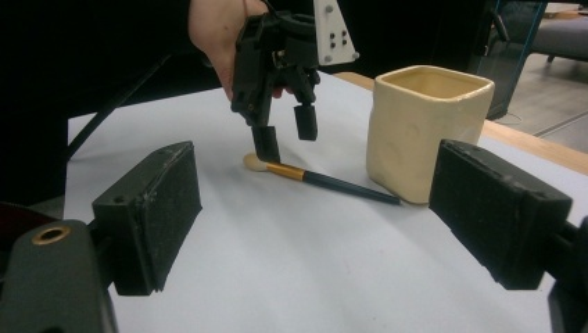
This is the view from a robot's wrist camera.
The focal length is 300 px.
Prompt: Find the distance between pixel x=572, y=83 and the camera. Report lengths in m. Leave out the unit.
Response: 2.543

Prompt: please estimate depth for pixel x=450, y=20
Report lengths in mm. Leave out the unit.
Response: 1335

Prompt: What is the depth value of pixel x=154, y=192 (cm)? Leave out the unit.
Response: 7.0

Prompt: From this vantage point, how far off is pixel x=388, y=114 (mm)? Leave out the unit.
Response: 272

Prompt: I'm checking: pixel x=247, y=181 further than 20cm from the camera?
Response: Yes

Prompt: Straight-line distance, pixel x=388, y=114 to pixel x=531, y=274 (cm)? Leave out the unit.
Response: 21.5

